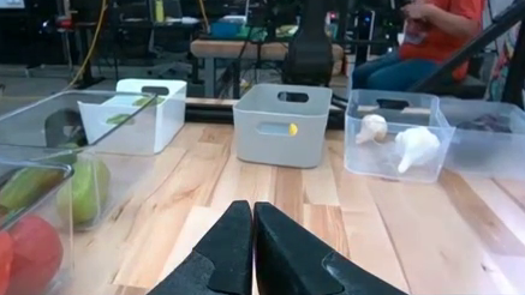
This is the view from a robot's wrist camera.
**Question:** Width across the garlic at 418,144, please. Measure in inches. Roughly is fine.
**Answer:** About 2 in, judging by the image.

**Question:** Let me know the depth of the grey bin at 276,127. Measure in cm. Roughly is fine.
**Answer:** Roughly 54 cm from the viewpoint.

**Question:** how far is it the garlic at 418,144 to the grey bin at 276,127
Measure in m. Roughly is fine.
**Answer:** About 0.18 m, straight-line.

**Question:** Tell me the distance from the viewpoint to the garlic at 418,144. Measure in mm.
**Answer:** I'd estimate 505 mm.

